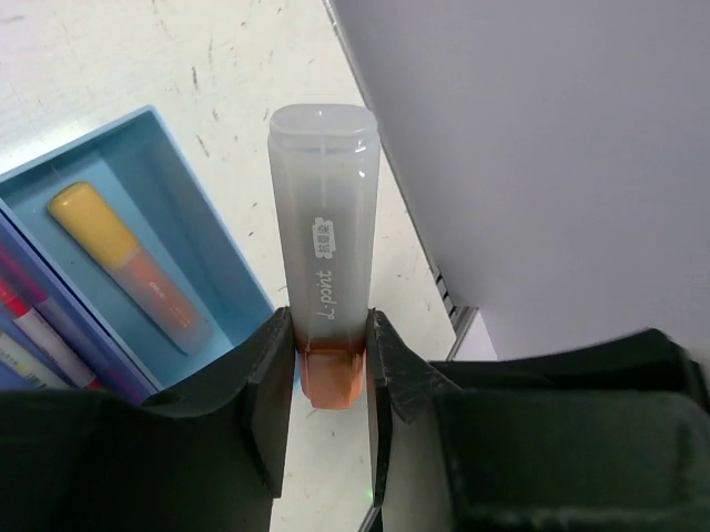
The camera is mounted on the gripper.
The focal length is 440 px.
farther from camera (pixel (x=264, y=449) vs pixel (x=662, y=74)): pixel (x=662, y=74)
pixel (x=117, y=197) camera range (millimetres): 243
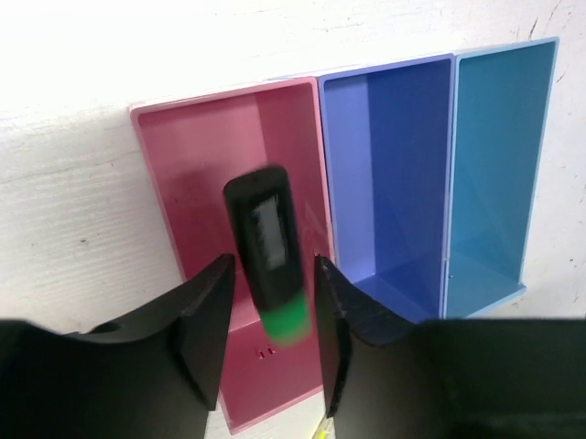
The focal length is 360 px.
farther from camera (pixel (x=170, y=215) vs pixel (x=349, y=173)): pixel (x=349, y=173)
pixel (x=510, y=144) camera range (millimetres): 233
